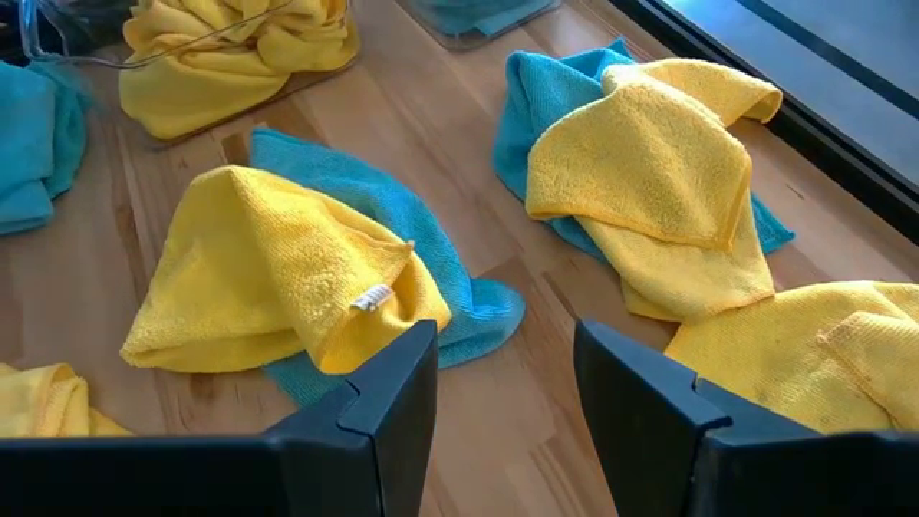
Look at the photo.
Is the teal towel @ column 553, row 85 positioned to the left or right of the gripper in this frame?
Right.
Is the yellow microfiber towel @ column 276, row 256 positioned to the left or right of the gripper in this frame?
Left.
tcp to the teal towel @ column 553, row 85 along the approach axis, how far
About 27.2 cm.
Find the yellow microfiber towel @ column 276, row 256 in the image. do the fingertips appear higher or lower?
Lower.
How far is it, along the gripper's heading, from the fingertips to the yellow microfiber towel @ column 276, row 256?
About 17.1 cm.
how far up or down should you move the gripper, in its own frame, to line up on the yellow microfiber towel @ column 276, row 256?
4.3 cm down.
